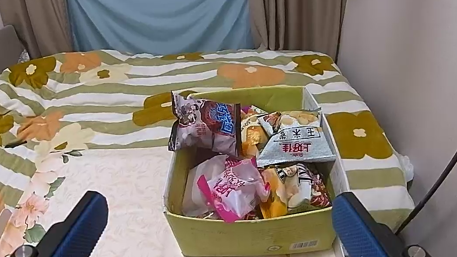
What gripper opening do I need for the pink packet @ 237,190? [cm] A rough figure will do. Digits only.
8

